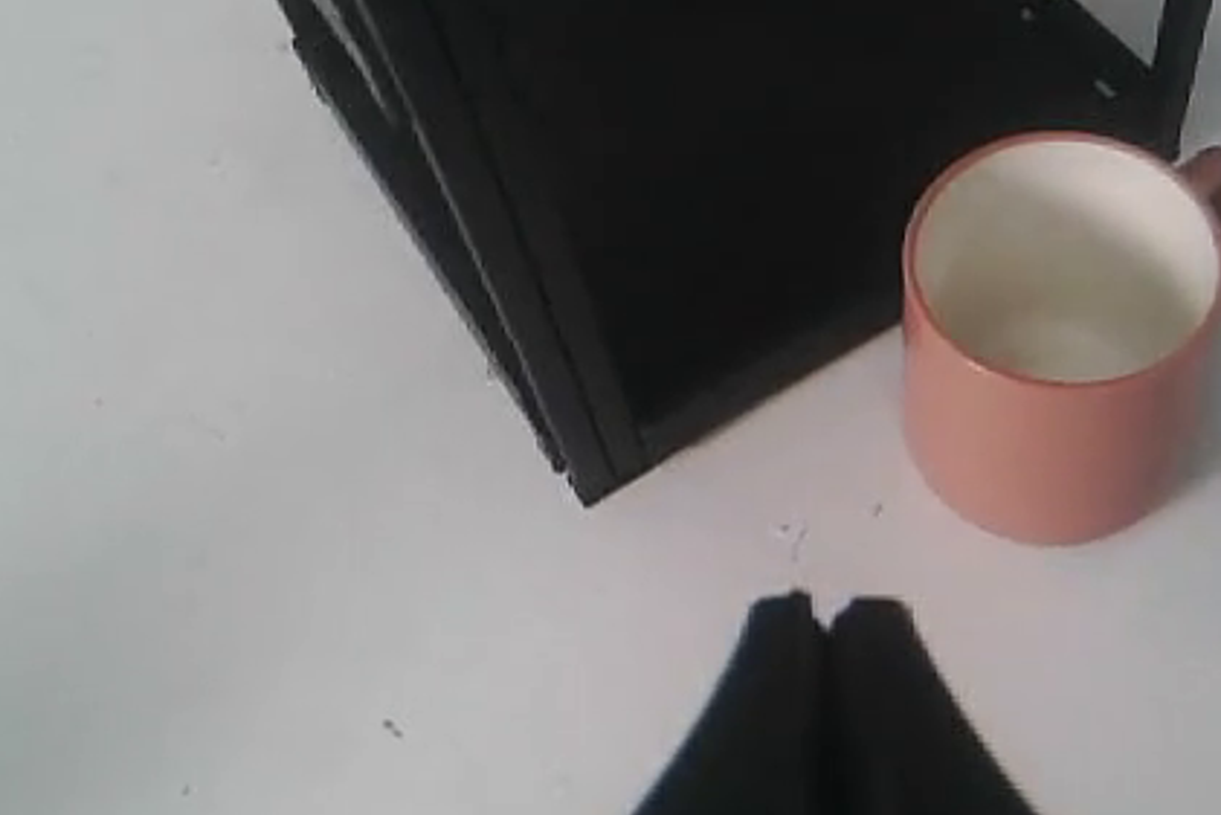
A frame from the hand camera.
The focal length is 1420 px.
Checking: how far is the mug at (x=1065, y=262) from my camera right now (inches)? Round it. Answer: 16 inches
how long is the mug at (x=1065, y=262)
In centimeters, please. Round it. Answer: 11 centimeters
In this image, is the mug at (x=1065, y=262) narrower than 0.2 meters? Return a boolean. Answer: true
